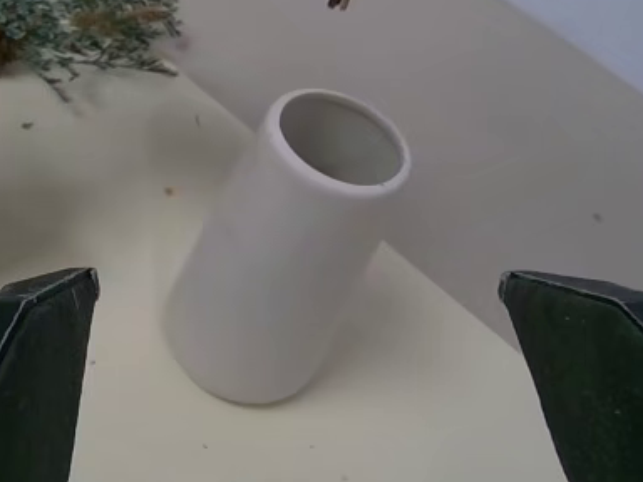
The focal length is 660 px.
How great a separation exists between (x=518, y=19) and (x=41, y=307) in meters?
0.711

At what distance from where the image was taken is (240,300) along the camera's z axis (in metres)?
0.276

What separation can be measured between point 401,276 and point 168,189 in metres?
0.151

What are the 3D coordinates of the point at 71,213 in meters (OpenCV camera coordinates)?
(-0.136, -0.015, 0.349)

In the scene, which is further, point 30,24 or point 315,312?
point 30,24

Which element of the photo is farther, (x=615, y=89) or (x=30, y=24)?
(x=615, y=89)

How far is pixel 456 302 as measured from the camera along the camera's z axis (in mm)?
419

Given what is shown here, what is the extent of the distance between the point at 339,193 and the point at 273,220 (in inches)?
1.14

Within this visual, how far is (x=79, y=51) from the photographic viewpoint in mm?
421

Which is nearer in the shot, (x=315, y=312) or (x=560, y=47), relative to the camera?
(x=315, y=312)

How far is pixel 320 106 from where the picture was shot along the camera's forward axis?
26.1cm

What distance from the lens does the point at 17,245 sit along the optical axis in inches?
12.74

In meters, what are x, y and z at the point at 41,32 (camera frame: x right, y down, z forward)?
(-0.177, -0.133, 0.401)

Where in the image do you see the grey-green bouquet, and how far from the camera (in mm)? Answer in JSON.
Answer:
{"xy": [56, 10], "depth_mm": 408}

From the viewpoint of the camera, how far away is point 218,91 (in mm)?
461

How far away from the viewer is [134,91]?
0.430 m

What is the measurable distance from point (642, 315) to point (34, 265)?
30.2 cm

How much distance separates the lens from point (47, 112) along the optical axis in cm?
38.7
